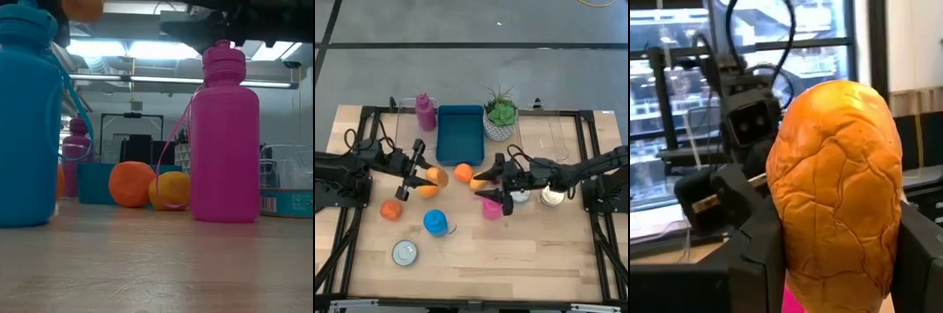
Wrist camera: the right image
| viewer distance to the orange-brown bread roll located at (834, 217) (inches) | 3 |
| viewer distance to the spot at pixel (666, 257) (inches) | 26 |
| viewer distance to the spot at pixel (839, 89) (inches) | 3 |
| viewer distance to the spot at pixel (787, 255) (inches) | 3 |
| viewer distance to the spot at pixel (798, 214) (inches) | 3 |
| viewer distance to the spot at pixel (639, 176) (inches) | 114 |
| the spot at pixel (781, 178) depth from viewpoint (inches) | 3 |
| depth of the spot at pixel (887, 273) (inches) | 3 |
